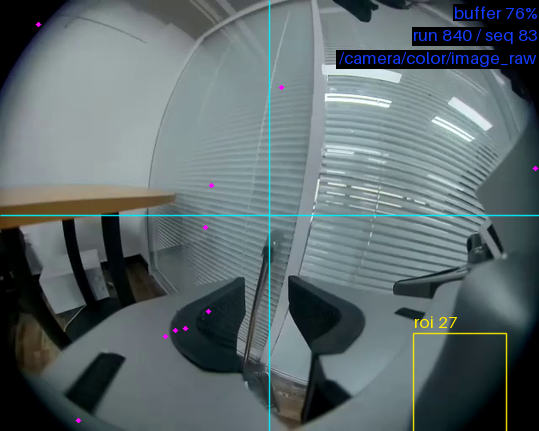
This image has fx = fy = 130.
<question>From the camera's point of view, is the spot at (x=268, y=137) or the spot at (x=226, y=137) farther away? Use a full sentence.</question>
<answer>Looking at the spot at (x=226, y=137) and the spot at (x=268, y=137), the one further back is the spot at (x=226, y=137).</answer>
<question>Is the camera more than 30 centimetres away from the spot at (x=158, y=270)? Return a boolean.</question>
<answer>True</answer>
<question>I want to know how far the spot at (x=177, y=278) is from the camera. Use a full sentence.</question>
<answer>Seen from the camera, the spot at (x=177, y=278) lies at a depth of 56.1 centimetres.</answer>
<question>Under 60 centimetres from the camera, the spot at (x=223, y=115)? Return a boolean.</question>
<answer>True</answer>
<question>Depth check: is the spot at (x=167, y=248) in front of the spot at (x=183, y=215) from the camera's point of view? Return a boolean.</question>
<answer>False</answer>
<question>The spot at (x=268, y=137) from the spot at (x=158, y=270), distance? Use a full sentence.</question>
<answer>The vector from the spot at (x=268, y=137) to the spot at (x=158, y=270) has a length of 101.3 centimetres.</answer>
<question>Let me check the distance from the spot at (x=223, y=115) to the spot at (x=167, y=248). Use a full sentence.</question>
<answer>The 3D distance between the spot at (x=223, y=115) and the spot at (x=167, y=248) comes to 70.2 centimetres.</answer>
